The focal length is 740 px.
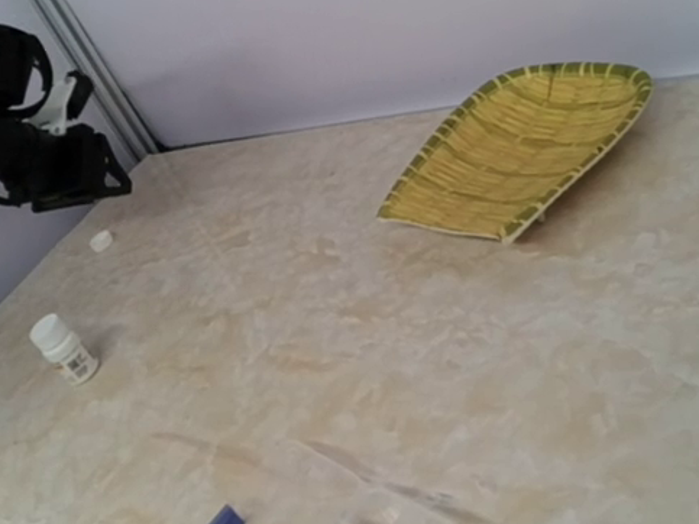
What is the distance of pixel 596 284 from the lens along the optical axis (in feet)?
1.43

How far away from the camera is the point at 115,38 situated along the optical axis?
3.031 ft

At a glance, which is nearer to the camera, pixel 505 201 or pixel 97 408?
pixel 505 201

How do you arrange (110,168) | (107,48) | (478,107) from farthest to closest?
(107,48) > (110,168) > (478,107)

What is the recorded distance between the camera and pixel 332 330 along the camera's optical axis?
1.687 ft

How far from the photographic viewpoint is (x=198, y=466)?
0.46 metres

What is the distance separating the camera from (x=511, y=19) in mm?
645

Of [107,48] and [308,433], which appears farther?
[107,48]

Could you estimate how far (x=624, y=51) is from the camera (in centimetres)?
61.3

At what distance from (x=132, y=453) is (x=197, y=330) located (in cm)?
12.3

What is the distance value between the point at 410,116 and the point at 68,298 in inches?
15.81

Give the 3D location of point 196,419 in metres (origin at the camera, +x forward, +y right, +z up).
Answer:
(0.503, -0.107, -0.109)

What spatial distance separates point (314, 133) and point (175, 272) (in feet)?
0.74

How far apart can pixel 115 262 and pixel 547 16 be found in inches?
19.70

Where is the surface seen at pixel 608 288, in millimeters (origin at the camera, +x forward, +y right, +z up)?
(428, 155, -16)

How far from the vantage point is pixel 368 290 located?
533 millimetres

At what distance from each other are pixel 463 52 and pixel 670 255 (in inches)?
13.63

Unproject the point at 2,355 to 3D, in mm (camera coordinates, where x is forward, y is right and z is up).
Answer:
(716, -358, -97)

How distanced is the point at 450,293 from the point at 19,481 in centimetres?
35.9

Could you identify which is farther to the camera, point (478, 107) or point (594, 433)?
point (478, 107)

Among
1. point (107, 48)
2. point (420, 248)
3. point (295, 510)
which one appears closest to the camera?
point (295, 510)

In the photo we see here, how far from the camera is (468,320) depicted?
46.1 cm

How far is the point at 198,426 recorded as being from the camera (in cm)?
49.5
